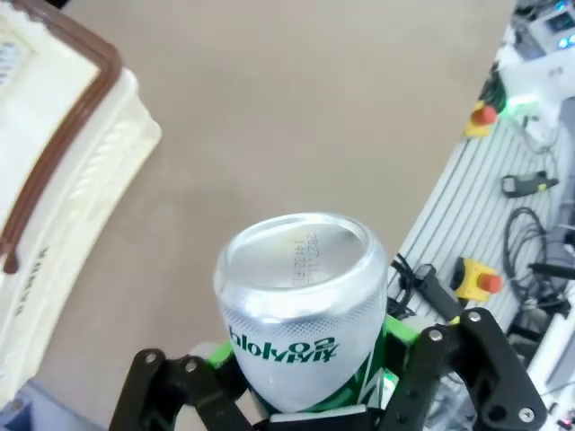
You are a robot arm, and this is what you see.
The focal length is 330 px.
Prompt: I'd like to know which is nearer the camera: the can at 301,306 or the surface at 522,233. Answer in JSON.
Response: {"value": "can at 301,306"}

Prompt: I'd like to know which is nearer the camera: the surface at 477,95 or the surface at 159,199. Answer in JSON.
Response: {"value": "surface at 159,199"}

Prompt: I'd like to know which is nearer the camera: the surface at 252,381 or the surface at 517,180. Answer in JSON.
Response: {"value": "surface at 252,381"}

